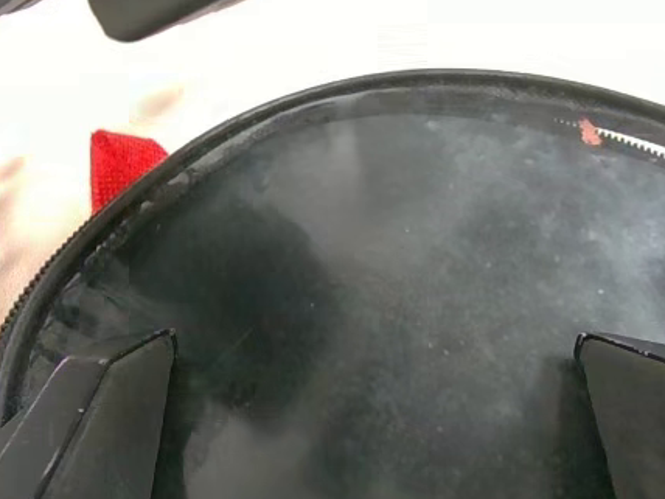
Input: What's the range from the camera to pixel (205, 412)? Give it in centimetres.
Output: 10.1 centimetres
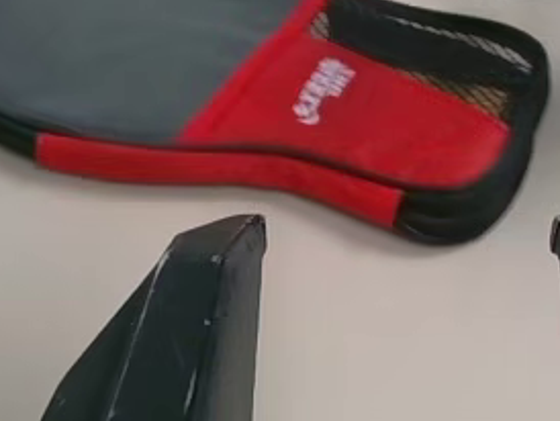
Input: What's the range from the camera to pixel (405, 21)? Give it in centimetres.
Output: 36.8 centimetres
